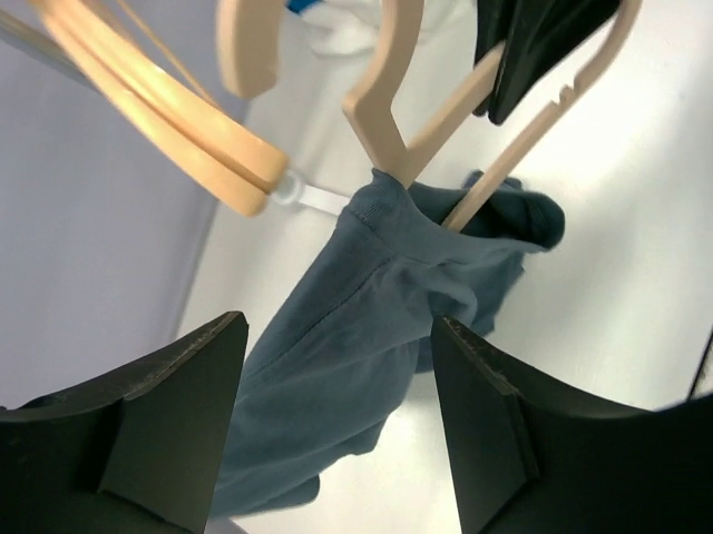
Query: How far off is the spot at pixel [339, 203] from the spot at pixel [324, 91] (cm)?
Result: Close to 19.6 cm.
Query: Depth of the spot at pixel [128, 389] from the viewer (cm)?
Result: Estimated at 8.3 cm.
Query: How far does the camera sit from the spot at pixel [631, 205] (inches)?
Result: I'd estimate 18.7 in.
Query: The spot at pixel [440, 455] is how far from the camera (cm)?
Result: The spot at pixel [440, 455] sits about 53.8 cm away.
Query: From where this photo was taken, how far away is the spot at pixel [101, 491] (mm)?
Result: The camera is 67 mm from the spot at pixel [101, 491].
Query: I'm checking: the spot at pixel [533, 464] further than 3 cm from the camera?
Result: yes
